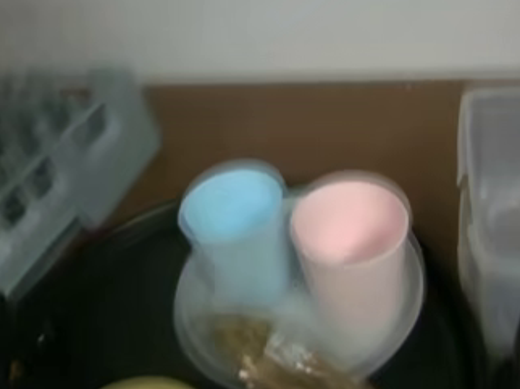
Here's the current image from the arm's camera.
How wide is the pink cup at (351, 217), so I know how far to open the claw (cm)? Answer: 6.3
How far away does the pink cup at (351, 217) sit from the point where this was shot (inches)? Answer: 14.5
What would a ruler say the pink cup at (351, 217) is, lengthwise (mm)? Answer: 112
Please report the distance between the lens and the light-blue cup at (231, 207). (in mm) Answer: 399
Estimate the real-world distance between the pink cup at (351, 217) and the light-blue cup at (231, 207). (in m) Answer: 0.091
